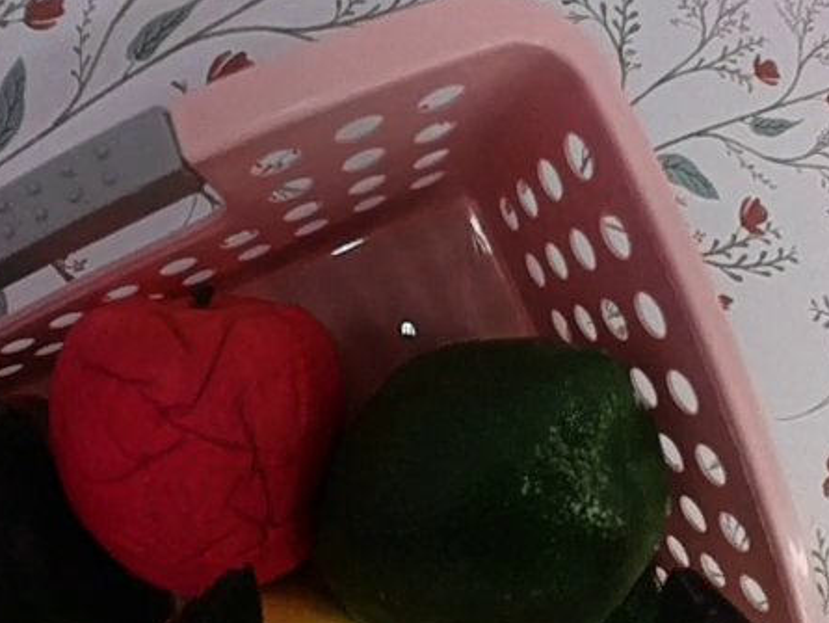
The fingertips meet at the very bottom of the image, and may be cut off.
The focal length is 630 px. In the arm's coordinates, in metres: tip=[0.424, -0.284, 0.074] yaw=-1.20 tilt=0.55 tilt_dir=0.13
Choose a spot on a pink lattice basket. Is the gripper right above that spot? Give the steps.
Pink lattice basket: at (467, 225)
Where the gripper would land: (457, 594)
Gap right in the image ≈ 0.012 m
Gap up in the image ≈ 0.075 m
Image right, in the arm's axes = (cos(yaw), sin(yaw)) = (cos(-1.20), sin(-1.20)) = (0.362, -0.932)
Image up, in the arm's axes = (-sin(yaw), cos(yaw)) = (0.932, 0.362)
Move = gap right × image right + gap up × image up = 0.012 × (0.362, -0.932) + 0.075 × (0.932, 0.362) = (0.074, 0.016) m
Target = tip + move = (0.424, -0.284) + (0.074, 0.016) = (0.498, -0.268) m
Distance to move = √(0.074² + 0.016²) = 0.076 m
Lined up (within 0.02 m)? 0.076 ≥ 0.02, so no
